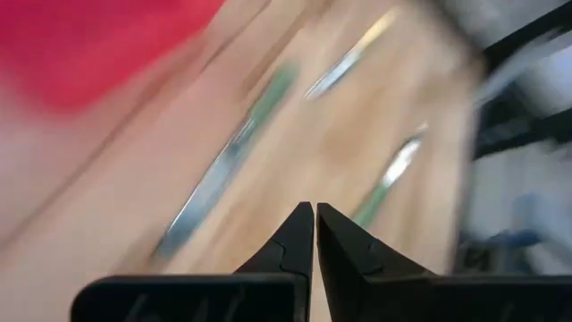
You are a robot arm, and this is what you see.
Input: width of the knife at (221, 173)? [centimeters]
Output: 2.0 cm or so.
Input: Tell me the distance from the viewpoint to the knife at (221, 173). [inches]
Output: 9.3 in or so.
